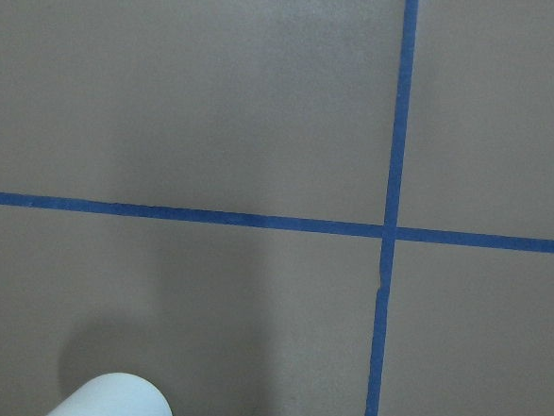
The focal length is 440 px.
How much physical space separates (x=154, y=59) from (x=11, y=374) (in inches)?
11.12

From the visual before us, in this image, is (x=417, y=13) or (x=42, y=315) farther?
(x=42, y=315)

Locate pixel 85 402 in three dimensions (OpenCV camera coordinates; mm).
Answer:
(-129, 131, 294)

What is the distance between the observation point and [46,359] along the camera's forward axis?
0.36 metres

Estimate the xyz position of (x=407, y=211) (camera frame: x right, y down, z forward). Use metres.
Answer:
(0.101, 0.003, 0.337)

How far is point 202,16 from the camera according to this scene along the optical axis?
0.34 metres

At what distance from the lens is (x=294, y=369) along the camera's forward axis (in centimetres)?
34.6

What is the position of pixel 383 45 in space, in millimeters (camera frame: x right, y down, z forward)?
(82, -125, 335)

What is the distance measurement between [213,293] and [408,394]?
0.17 metres

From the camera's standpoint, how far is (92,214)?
0.35 m

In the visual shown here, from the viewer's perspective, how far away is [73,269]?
0.36m

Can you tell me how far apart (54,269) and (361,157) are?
26.3 cm

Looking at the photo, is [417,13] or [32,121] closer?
[417,13]

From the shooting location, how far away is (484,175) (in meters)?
0.33

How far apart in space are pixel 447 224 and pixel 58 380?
0.34m

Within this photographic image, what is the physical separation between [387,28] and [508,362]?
10.84 inches

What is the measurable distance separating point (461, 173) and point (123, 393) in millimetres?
300

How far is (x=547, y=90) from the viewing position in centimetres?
32.8

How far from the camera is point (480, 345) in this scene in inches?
13.25

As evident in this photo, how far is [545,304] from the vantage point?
333mm
